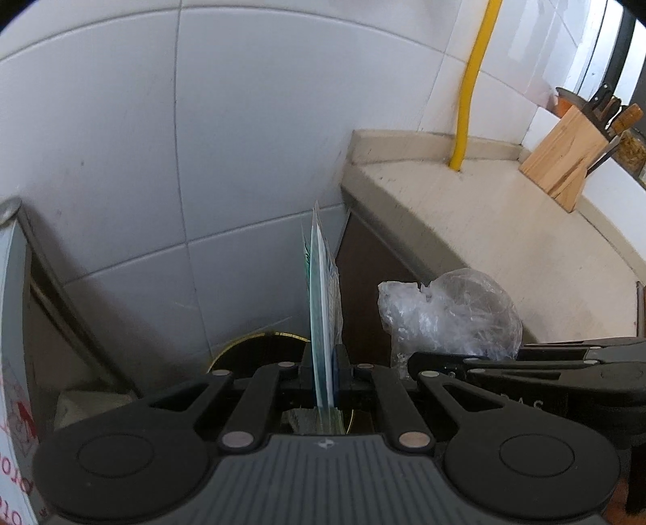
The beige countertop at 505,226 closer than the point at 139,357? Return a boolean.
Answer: True
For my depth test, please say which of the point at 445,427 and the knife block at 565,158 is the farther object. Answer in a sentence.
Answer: Looking at the point at 445,427 and the knife block at 565,158, the one further back is the knife block at 565,158.
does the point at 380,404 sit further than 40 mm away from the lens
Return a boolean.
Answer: True
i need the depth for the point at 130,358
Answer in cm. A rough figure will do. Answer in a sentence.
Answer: From the lens, the point at 130,358 is about 41 cm away.
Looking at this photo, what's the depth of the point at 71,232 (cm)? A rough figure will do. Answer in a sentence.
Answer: The depth of the point at 71,232 is 23 cm.
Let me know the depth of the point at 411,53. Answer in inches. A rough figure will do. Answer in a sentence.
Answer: In camera coordinates, the point at 411,53 has a depth of 11 in.
